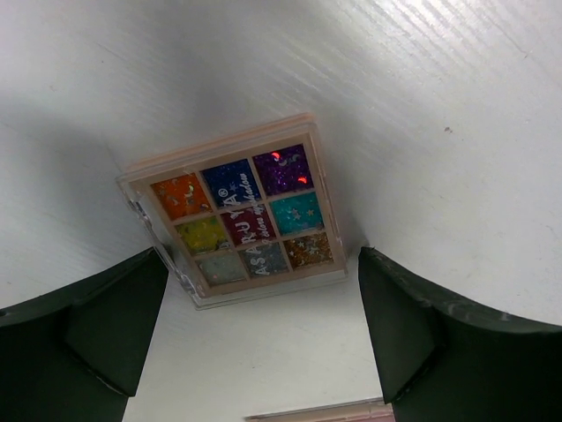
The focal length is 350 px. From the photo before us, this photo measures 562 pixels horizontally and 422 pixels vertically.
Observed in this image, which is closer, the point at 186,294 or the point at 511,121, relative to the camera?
the point at 511,121

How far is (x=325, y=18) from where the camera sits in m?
0.098

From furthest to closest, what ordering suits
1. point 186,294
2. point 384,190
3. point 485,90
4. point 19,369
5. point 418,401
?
point 186,294 > point 384,190 > point 485,90 > point 418,401 > point 19,369

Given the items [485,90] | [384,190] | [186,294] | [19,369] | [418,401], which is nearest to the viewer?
[19,369]

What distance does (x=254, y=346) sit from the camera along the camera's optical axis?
18.7 cm

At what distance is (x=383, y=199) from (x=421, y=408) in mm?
72

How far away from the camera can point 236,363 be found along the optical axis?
0.197 meters

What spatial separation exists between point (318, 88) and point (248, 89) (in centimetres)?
2.2

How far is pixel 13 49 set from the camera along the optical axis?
0.101m

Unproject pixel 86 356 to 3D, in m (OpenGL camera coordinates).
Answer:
(-0.049, -0.036, -0.085)

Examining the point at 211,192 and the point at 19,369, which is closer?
the point at 19,369

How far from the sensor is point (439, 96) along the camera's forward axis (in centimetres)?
11.1

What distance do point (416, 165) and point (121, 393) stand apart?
0.406 ft

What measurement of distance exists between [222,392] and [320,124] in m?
0.182

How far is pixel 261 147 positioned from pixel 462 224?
0.087 meters

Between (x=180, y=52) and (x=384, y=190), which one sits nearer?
(x=180, y=52)

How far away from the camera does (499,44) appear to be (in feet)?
0.336

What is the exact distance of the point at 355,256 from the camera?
0.150 m

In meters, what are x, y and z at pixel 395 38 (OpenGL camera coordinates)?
(0.033, 0.050, -0.101)

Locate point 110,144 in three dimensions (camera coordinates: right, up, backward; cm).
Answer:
(-5.9, 2.3, -11.9)

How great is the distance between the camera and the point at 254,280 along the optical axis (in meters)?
0.154

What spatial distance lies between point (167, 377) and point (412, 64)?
208 millimetres

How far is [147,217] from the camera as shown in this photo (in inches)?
5.37
